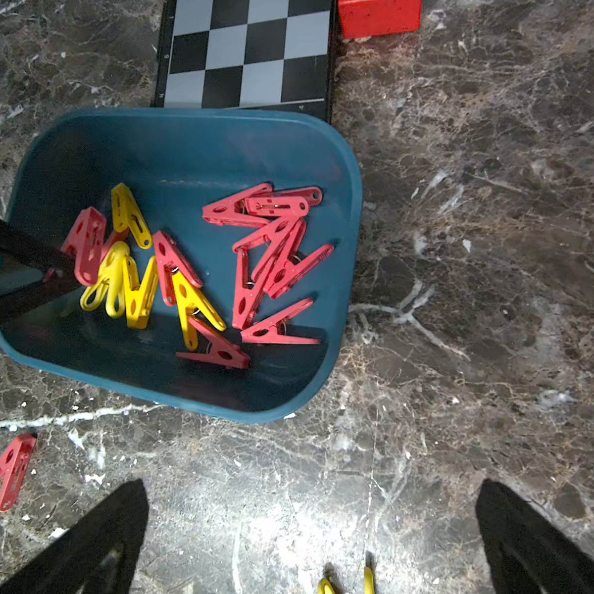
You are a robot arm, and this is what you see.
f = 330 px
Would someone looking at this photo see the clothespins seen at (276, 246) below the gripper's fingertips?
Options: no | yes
no
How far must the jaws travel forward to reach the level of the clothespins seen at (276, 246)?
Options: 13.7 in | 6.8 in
6.8 in
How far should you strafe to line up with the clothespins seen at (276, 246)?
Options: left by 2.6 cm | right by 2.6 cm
left by 2.6 cm
